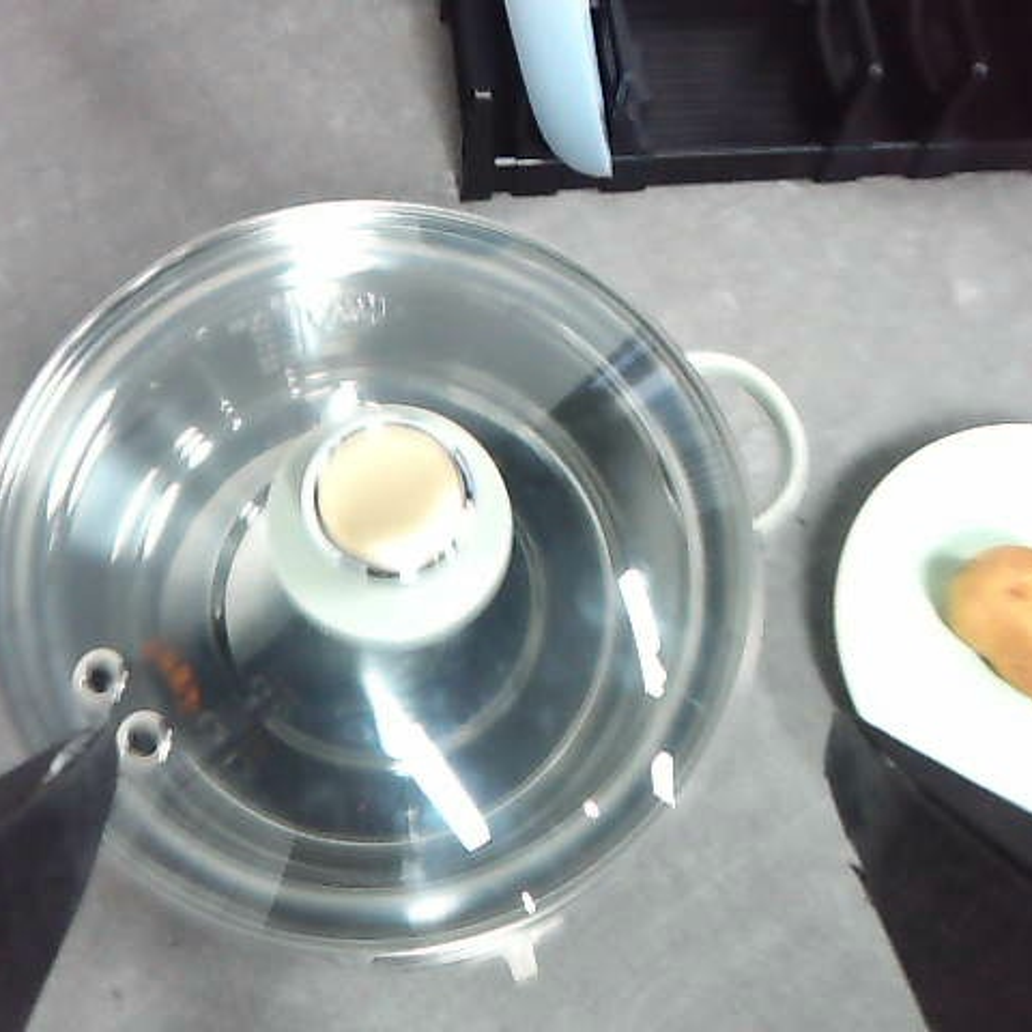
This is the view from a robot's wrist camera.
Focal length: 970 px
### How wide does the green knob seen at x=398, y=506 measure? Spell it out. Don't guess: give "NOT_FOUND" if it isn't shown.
seven centimetres

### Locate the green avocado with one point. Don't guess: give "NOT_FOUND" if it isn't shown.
NOT_FOUND

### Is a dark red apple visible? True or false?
false

